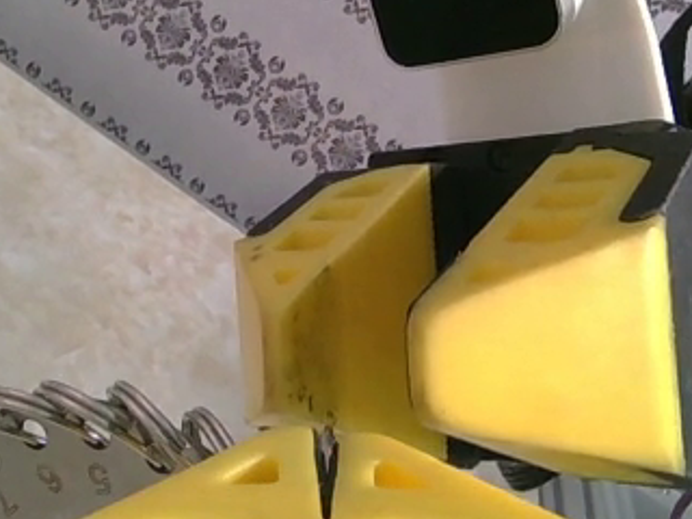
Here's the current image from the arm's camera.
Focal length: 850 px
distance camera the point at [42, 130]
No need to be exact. approximately 61 cm
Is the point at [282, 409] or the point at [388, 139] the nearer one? the point at [282, 409]
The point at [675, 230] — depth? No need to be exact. approximately 12 cm
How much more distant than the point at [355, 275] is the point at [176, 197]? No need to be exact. approximately 51 cm
